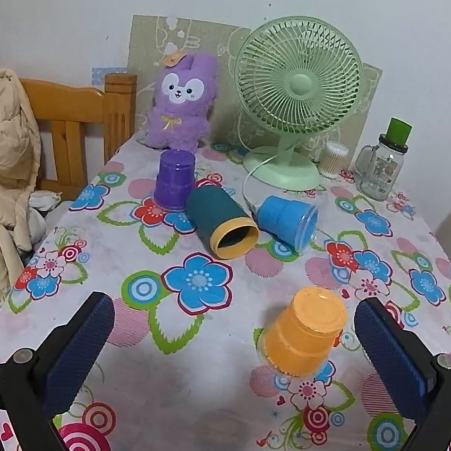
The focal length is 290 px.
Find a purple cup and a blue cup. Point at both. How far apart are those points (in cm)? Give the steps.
Purple cup: at (174, 180), depth: about 41.9 cm
Blue cup: at (287, 222), depth: about 39.4 cm
Gap across the image: about 17.3 cm
Depth gap = 41.9 - 39.4 = 2.5 cm
Distance = sqrt(gap across the image^2 + depth gap^2) = sqrt(17.3^2 + 2.5^2) = 17.5 cm
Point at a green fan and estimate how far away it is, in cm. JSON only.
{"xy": [294, 95], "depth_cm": 43.1}
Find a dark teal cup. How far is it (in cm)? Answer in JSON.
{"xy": [221, 227], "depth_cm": 35.4}
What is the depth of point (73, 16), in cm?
50.7
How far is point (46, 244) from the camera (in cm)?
33.0
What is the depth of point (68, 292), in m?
0.29
